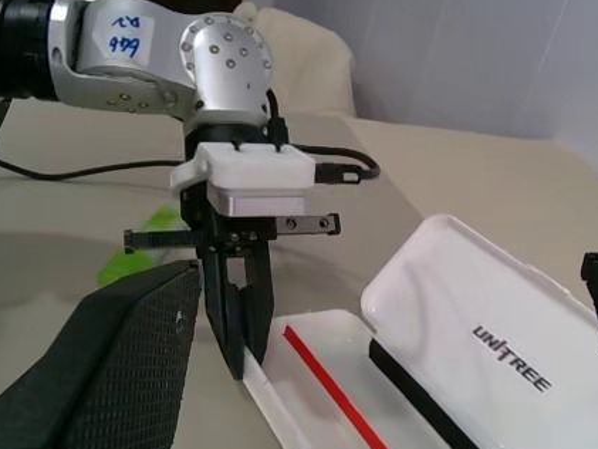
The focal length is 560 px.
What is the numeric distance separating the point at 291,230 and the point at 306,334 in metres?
0.074

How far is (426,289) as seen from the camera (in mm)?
353

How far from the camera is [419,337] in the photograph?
341 millimetres

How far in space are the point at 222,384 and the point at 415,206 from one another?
32.7cm

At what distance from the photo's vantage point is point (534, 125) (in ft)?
2.861

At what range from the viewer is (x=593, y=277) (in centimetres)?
9.7

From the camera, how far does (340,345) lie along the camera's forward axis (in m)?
0.355

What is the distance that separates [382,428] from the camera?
0.303 metres

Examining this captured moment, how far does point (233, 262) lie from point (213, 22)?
0.461 ft

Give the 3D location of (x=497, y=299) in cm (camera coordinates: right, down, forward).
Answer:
(11.8, 4.4, 32.2)

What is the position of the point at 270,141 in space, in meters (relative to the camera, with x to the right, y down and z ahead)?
(-0.016, -0.048, 0.330)

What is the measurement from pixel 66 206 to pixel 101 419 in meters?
0.406

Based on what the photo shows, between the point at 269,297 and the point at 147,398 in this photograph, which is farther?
the point at 269,297

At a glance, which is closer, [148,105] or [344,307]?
[148,105]

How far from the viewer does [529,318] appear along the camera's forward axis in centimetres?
30.6

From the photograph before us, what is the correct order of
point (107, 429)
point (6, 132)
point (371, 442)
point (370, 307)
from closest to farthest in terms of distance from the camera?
point (107, 429) < point (371, 442) < point (370, 307) < point (6, 132)

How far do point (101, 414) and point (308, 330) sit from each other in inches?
11.73

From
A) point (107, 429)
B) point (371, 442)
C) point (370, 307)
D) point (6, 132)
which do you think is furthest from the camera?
point (6, 132)

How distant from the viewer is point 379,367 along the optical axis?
342 mm

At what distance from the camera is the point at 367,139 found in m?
0.741

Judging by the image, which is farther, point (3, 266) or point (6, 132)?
point (6, 132)

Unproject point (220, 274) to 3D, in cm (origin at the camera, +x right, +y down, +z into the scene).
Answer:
(-4.1, 2.7, 30.6)

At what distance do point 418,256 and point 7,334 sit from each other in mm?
247
